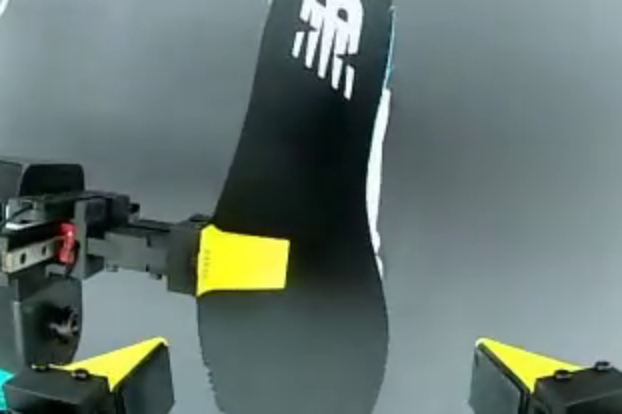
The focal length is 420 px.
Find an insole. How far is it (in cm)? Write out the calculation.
Location: (297, 355)
Endpoints: (216, 211), (366, 213)
Apparent size = √((366 − 216)² + (213 − 211)²) = 150 px
True size ≈ 6.6 cm
Depth = focal length × true size / apparent size = 420 × 6.6 / 150 = 18.5 cm
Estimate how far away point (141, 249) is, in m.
0.158
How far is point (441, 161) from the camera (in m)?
0.407
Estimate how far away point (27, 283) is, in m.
0.149
